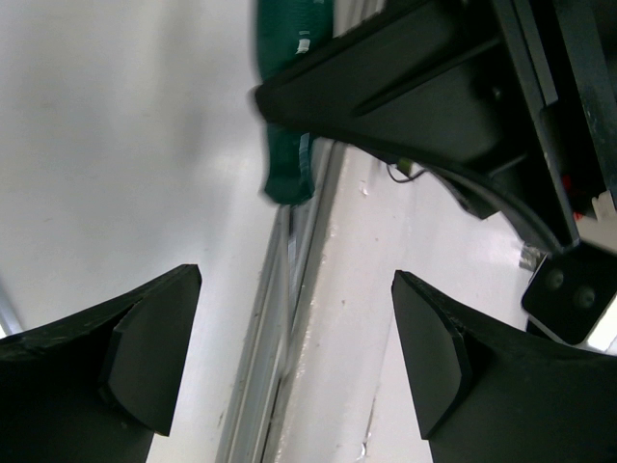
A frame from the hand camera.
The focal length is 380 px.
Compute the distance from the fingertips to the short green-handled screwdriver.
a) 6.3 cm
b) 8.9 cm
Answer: b
